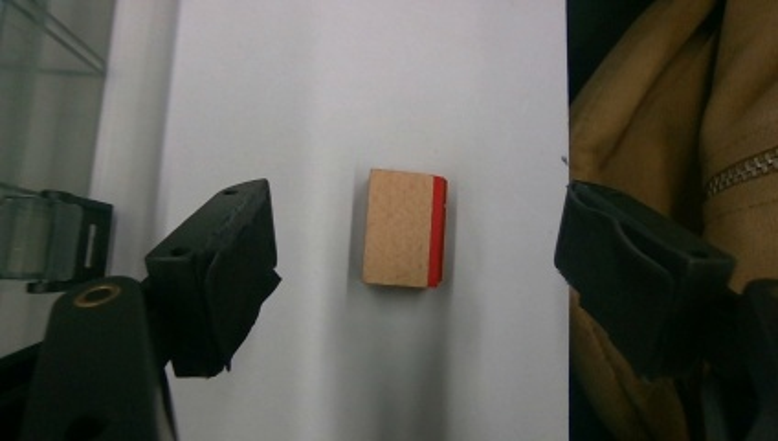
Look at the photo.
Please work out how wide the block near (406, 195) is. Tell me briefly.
roughly 0.023m
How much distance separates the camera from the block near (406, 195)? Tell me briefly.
0.123m from the camera.
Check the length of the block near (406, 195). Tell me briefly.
Looks like 0.035m.
